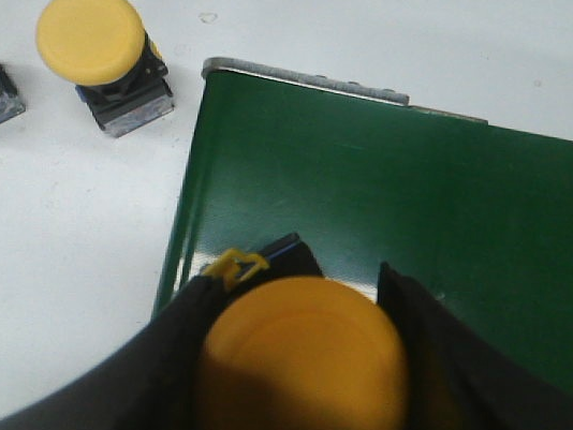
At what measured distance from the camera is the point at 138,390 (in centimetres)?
7.5

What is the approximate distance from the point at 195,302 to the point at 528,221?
145 mm

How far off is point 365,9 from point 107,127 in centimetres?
15.0

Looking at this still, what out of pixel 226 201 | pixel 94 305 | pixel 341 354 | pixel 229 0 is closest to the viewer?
pixel 341 354

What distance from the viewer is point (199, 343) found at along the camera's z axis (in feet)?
0.347

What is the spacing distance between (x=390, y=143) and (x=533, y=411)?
0.141m

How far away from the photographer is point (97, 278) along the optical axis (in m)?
0.254

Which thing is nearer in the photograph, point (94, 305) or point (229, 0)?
point (94, 305)

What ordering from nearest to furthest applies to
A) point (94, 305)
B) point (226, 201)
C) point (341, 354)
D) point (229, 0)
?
point (341, 354) < point (226, 201) < point (94, 305) < point (229, 0)

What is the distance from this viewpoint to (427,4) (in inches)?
11.25

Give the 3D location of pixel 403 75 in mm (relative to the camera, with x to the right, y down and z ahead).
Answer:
(63, -75, 279)

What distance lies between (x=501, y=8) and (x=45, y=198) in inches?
10.29

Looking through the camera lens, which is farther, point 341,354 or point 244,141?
point 244,141

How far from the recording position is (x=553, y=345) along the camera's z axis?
195 mm

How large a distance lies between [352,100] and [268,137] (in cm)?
3.6

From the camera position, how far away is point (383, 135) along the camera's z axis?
0.659 feet

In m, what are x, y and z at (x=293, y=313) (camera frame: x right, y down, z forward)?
(0.001, 0.019, 0.102)

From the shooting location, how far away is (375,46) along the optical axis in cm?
28.0

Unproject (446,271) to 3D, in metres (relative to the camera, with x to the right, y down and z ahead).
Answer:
(0.060, 0.021, 0.196)

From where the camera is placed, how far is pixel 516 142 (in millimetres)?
204

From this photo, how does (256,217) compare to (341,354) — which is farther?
(256,217)

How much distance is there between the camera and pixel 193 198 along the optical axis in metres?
0.195

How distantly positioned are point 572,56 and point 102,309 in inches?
11.05
